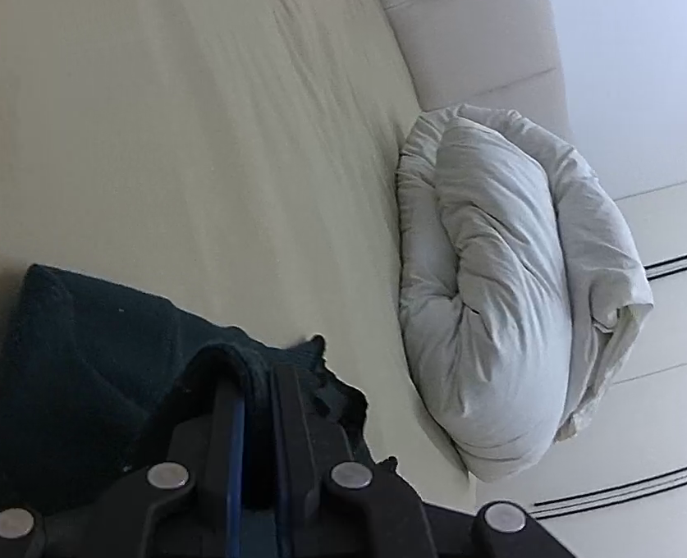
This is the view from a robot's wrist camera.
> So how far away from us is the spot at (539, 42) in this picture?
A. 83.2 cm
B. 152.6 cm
B
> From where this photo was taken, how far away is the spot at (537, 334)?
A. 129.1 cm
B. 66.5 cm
B
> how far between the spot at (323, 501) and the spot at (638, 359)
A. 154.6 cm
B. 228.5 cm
B
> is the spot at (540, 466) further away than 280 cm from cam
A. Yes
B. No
B
